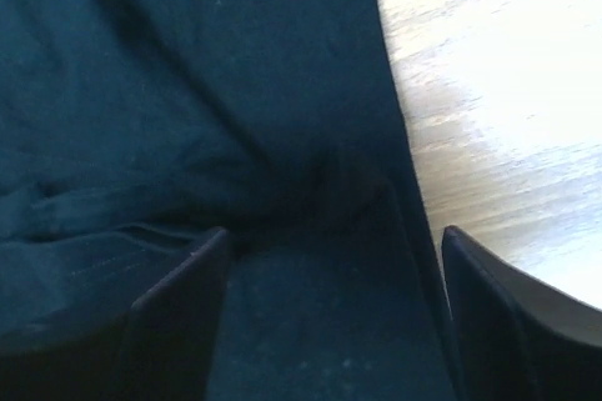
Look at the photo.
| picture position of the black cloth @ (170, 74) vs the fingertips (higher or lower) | higher |
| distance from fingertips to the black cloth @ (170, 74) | 10 cm |
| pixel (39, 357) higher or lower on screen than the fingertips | lower |
